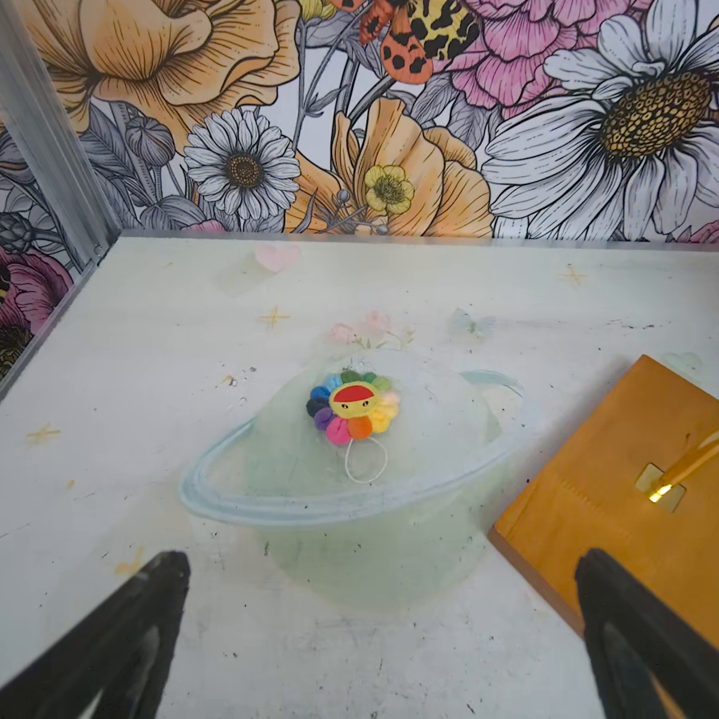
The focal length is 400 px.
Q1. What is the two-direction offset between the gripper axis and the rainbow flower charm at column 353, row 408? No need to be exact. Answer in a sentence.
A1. It's 0.02 m to the left and 0.09 m down in the gripper's frame.

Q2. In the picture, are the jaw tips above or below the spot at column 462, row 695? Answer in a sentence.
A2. In the picture, the jaw tips are above the spot at column 462, row 695.

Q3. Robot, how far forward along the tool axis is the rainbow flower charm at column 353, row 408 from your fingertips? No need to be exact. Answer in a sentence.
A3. For the fingertips to be even with the rainbow flower charm at column 353, row 408, the arm must advance 0.19 m.

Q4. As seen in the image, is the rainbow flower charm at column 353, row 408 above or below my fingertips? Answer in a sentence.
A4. The rainbow flower charm at column 353, row 408 appears above the fingertips in the image.

